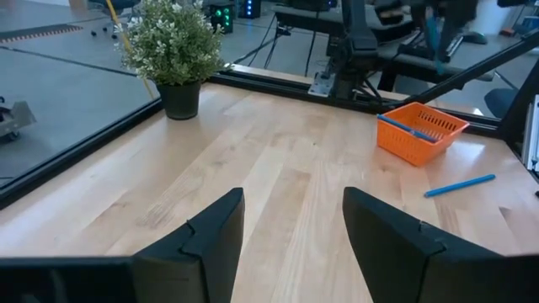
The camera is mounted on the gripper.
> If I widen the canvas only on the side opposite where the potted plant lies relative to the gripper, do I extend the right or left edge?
Right
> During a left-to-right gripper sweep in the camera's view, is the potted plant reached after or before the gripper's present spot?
Before
